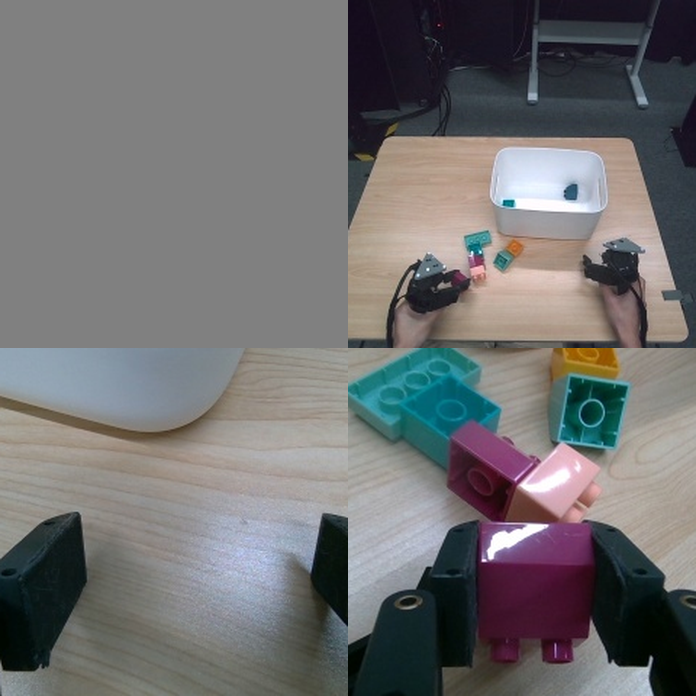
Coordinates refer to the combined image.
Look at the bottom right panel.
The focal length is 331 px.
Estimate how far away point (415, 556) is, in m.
0.131
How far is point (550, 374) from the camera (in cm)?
20.3
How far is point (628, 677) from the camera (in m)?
0.122
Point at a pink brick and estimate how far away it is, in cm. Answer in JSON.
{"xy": [552, 488], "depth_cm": 11.9}
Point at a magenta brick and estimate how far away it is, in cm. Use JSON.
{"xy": [534, 576], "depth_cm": 8.7}
